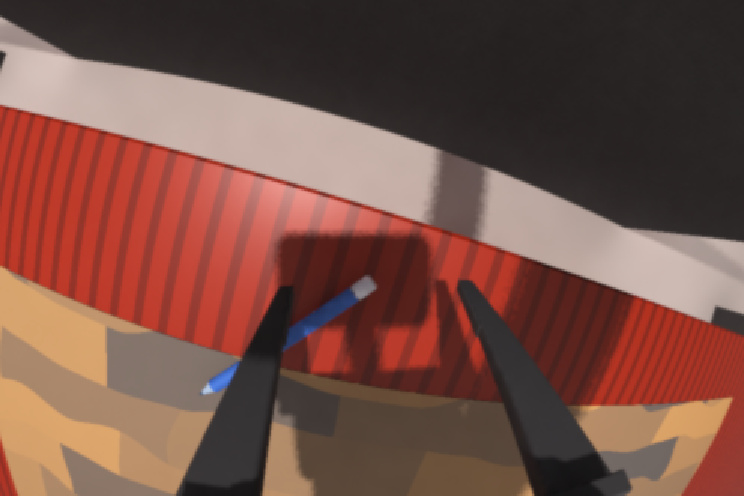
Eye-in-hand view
For the arm to point straight at the pen, its up/down shift in the gripper's own frame is 3.7 cm down.
The gripper's remaining advance to be level with the pen is 2.0 cm.
Relative to the end effector, the pen falls on the left.
In the end effector frame, the vertical misalignment between the approach axis and the point at (57, 302) is 3.5 cm down.
